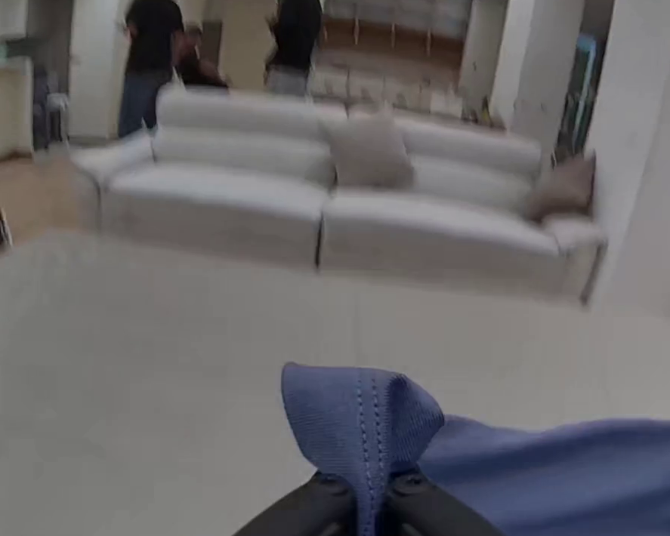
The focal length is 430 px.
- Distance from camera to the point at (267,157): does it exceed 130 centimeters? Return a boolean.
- True
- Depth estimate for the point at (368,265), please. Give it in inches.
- Its depth is about 77.0 inches.
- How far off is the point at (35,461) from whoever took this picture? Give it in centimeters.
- 42.5 centimeters.
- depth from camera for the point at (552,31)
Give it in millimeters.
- About 3003 millimeters.
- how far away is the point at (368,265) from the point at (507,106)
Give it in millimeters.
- About 2507 millimeters apart.
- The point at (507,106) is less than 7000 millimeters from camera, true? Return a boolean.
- True
